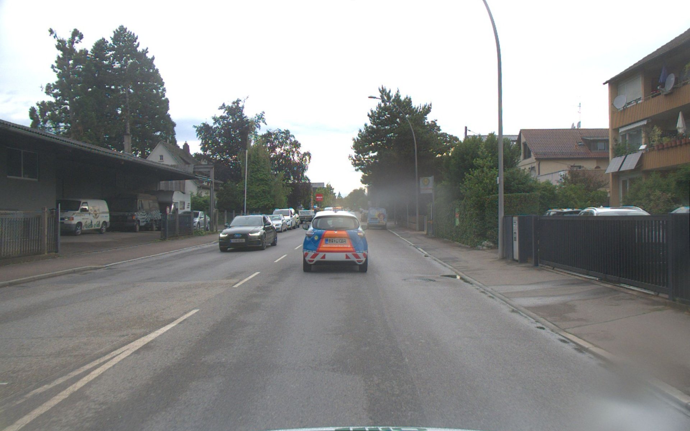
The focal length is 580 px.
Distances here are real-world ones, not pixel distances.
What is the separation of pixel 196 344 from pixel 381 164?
4932 cm

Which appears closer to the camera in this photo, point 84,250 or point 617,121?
point 84,250

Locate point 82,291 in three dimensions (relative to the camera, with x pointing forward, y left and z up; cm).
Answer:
(1180, 545, -154)

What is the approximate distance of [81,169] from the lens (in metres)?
34.9

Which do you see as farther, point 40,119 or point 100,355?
point 40,119

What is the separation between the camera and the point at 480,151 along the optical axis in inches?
939

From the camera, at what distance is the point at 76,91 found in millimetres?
62436

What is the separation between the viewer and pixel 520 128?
2603 inches

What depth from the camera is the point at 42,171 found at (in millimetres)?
27916

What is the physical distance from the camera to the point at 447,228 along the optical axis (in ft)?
100

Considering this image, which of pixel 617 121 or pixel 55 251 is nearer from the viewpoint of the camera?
pixel 55 251

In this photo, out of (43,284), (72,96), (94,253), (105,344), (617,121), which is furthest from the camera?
(72,96)

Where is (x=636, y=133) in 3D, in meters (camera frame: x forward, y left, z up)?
(35.05, -17.26, 4.53)

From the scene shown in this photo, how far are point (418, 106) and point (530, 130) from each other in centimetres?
1762

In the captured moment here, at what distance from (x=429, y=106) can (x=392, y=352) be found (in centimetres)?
4990

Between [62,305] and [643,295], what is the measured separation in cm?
987

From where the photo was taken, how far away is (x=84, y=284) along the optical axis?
13.1 meters

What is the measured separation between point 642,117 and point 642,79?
2.30 m

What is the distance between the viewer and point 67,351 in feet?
20.9

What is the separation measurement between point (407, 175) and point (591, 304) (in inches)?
1751

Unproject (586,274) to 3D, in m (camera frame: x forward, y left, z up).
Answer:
(12.93, -5.26, -1.33)

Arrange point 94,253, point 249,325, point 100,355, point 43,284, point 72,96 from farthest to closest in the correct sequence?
point 72,96, point 94,253, point 43,284, point 249,325, point 100,355

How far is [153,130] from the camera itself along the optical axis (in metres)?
79.0
